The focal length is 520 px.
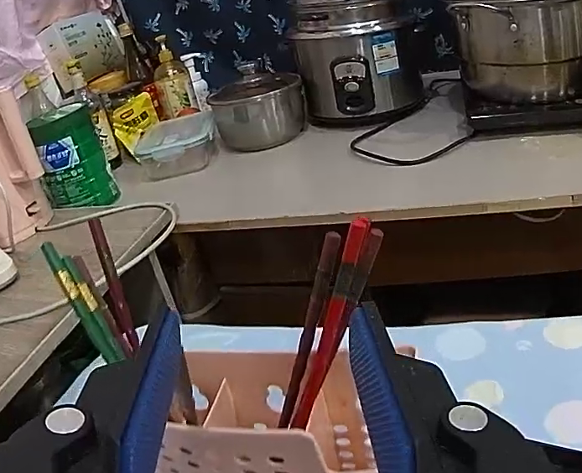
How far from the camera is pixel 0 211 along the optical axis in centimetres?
70.1

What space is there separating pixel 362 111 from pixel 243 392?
2.286 ft

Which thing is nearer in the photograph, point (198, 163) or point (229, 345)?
point (229, 345)

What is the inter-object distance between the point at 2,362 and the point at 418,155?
65.1cm

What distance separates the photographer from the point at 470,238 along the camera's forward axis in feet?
2.456

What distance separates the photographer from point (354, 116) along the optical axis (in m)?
0.933

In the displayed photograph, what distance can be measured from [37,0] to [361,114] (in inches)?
30.43

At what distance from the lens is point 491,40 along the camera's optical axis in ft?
2.402

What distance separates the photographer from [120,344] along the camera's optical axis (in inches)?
12.65

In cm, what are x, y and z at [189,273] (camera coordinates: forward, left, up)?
(91.9, 18.0, -6.8)

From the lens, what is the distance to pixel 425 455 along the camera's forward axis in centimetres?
7.6

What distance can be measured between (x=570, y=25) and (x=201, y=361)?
0.729 m

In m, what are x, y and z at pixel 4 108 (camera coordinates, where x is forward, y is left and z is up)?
(0.671, 0.424, 0.184)

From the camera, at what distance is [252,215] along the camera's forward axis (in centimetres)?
73.7

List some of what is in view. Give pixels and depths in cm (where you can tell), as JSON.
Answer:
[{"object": "green chopsticks", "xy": [85, 305], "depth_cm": 31.0}, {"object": "red chopsticks", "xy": [337, 309]}]

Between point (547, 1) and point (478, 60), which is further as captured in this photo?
point (478, 60)

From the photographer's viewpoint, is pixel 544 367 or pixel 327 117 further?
pixel 327 117

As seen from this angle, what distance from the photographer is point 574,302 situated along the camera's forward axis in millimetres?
919
